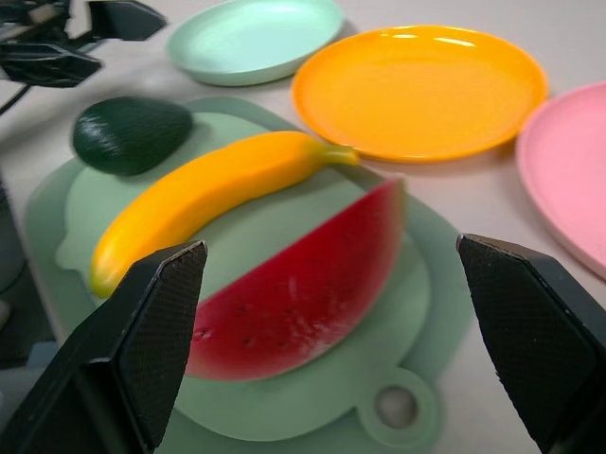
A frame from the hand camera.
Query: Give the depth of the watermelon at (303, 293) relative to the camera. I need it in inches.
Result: 6.3 inches, roughly.
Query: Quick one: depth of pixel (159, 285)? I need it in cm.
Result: Roughly 7.0 centimeters from the viewpoint.
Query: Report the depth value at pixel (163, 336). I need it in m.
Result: About 0.070 meters.
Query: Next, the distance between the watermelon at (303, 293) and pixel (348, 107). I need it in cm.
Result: Best guess: 20.2 centimeters.
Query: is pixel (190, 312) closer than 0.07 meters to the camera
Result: no
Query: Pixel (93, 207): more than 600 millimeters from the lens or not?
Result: no
